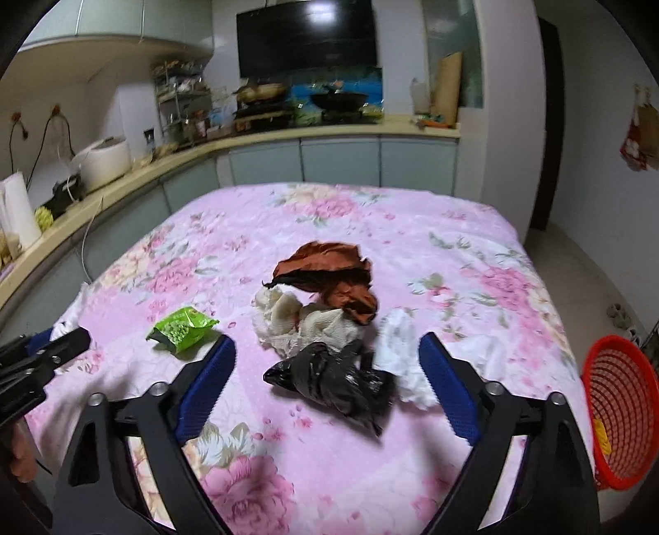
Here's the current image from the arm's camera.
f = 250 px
Prompt: As seen in the photo, which lies farther from the camera: the point at (229, 136) or the point at (253, 443)?
Response: point at (229, 136)

Prompt: When you look at this picture and think about how far things are from the camera, which would you say is nearer, the point at (207, 160) or the point at (146, 208)?
Response: point at (146, 208)

Prompt: How far back from the point at (143, 432) is the point at (283, 58) along the optical axis, in mm?
Response: 1076

Prompt: is the point at (275, 150) closer than 2000 mm to the camera
Response: yes

